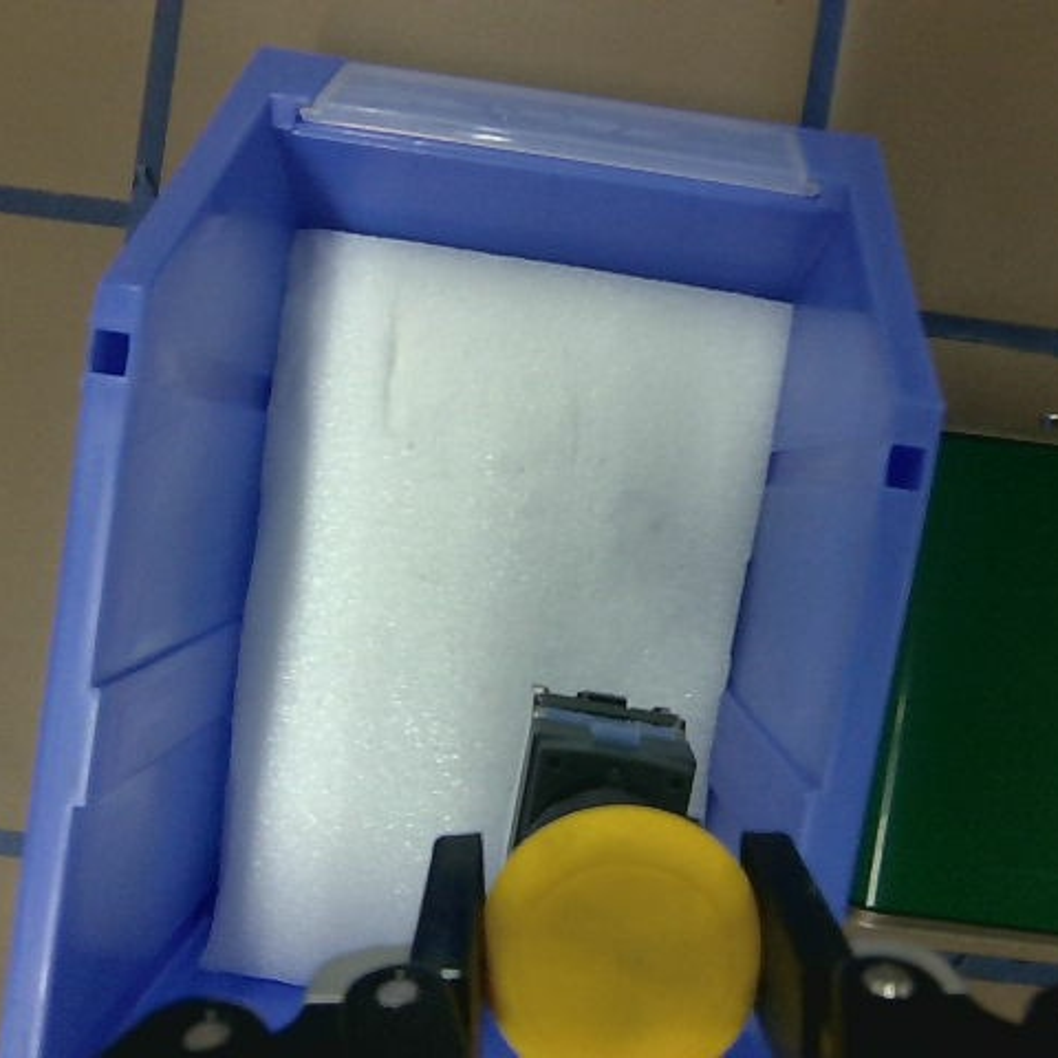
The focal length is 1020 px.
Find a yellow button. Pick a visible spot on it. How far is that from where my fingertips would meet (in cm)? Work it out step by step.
Where the fingertips would meet: pixel (609, 899), depth ~ 16.0 cm
Yellow button: pixel (620, 913), depth ~ 13.9 cm
Ahead = object depth - fingertip depth = 13.9 - 16.0 = -2.1 cm
Right of the fingertips ~ 0.0 cm
Down from the fingertips ~ -0.6 cm
Total distance = sqrt(ahead**2 + right**2 + down**2) = sqrt((-2.1)**2 + 0.0**2 + (-0.6)**2) = 2.2 cm
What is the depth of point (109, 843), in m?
0.272
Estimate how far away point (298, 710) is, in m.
0.351
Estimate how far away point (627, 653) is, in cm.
35.1
